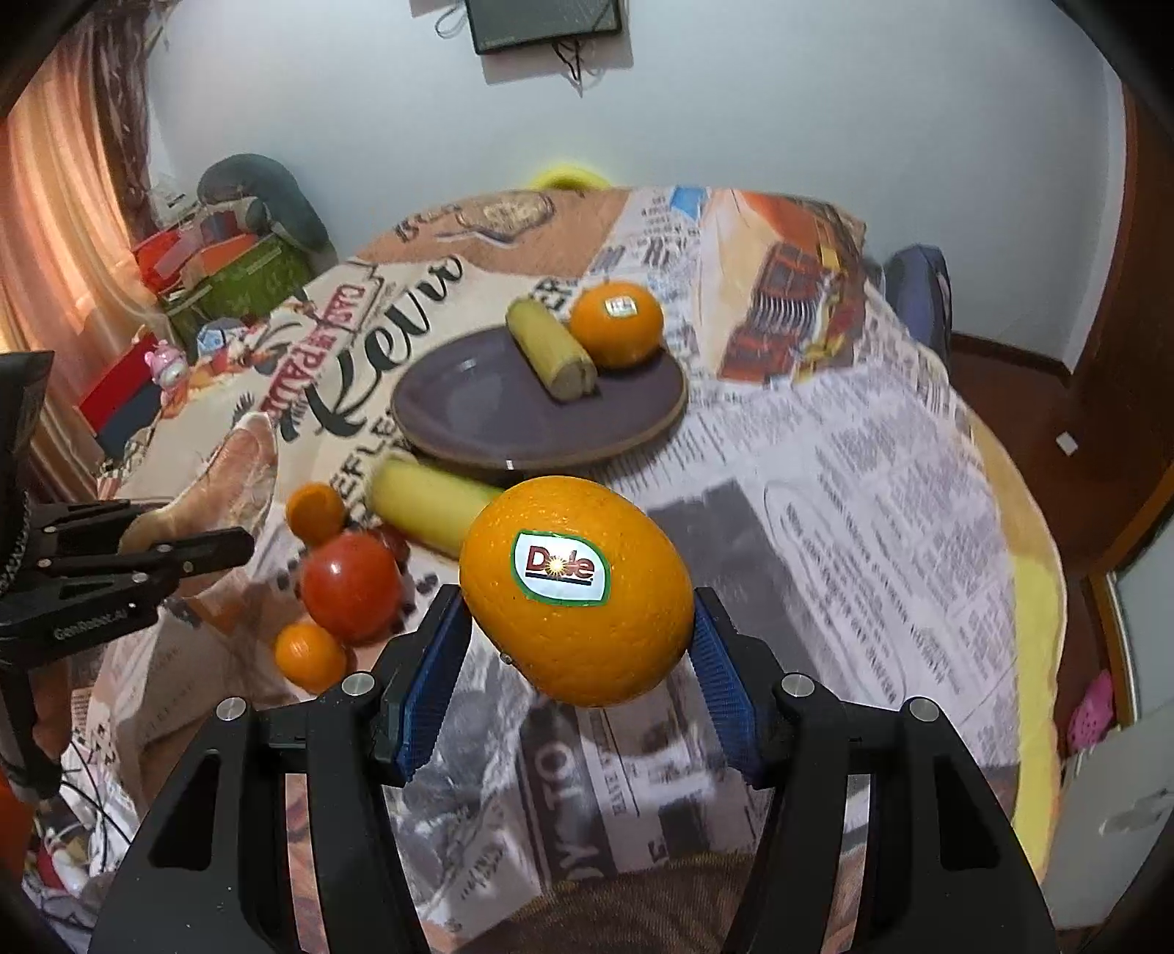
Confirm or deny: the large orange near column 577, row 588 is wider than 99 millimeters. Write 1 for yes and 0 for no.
0
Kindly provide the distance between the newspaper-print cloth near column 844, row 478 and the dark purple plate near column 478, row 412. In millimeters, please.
228 millimeters
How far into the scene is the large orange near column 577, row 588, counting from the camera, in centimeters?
8.3 centimeters
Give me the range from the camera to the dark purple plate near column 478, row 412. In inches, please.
11.4 inches
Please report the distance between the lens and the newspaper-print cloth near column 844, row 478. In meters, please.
0.220 meters
